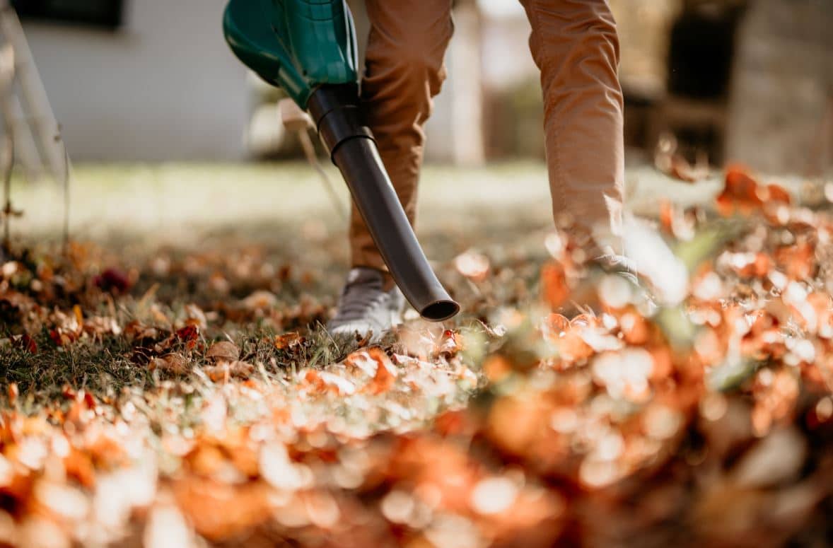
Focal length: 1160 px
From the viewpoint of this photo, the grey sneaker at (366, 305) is 2.38 m away.
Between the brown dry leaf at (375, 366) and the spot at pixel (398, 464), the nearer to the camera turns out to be the spot at pixel (398, 464).
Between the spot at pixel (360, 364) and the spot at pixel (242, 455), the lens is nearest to the spot at pixel (242, 455).
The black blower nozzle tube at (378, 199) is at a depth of 2.13 m.
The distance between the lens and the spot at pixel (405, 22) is 2.22 m.
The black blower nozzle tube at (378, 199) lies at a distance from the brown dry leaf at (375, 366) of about 0.35 m.
